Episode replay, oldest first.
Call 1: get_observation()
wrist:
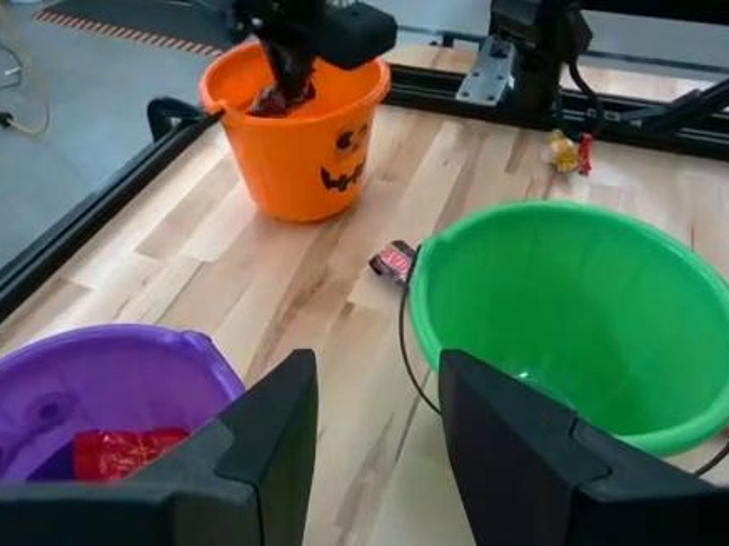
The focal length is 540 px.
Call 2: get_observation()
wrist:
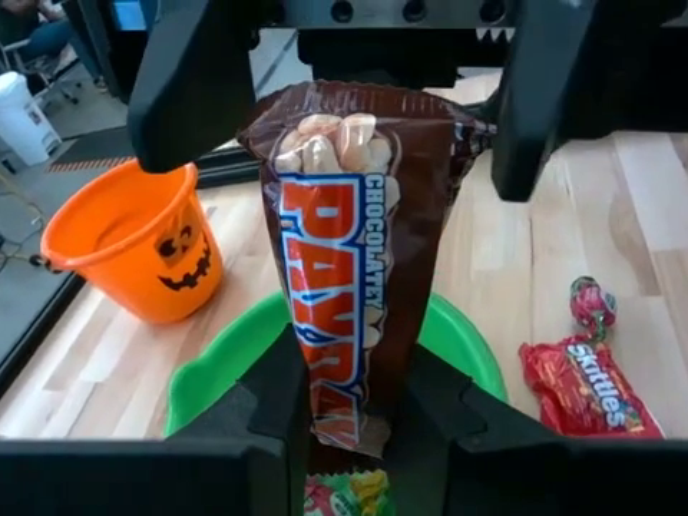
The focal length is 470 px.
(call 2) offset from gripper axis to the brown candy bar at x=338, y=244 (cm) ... 0.3 to the left and 3.3 up
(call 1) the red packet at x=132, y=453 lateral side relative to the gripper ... left
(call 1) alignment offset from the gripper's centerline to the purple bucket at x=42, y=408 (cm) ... 16.7 to the left and 11.1 down
